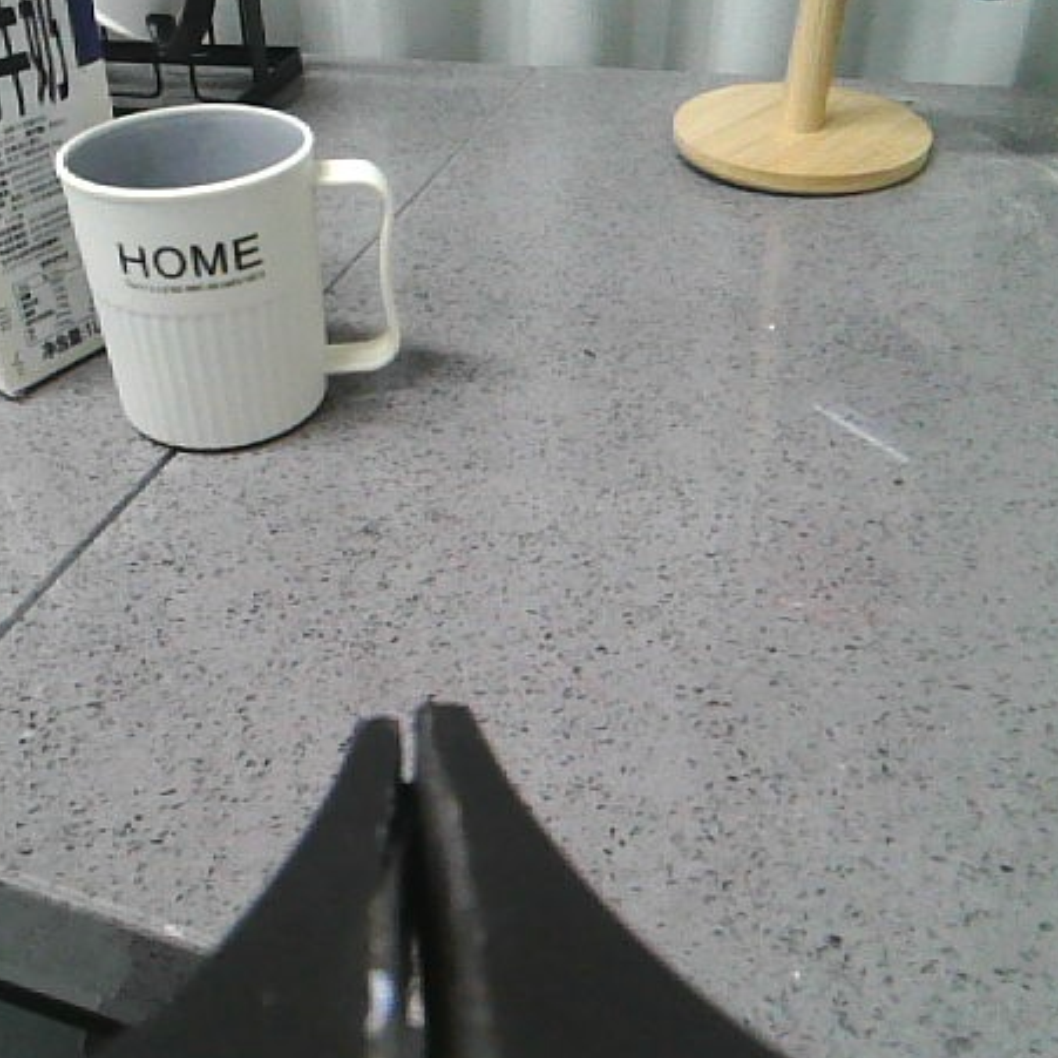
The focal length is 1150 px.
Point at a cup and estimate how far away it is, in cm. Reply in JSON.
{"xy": [191, 198], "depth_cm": 34.5}
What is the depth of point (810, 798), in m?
0.273
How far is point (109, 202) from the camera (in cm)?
34.9
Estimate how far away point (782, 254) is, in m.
0.507
